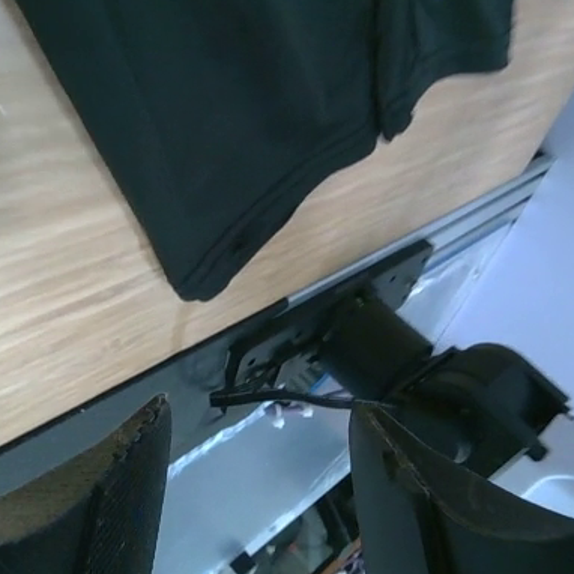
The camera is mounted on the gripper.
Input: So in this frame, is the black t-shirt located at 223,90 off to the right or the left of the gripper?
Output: left
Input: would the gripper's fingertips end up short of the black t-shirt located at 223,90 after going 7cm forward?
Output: Yep
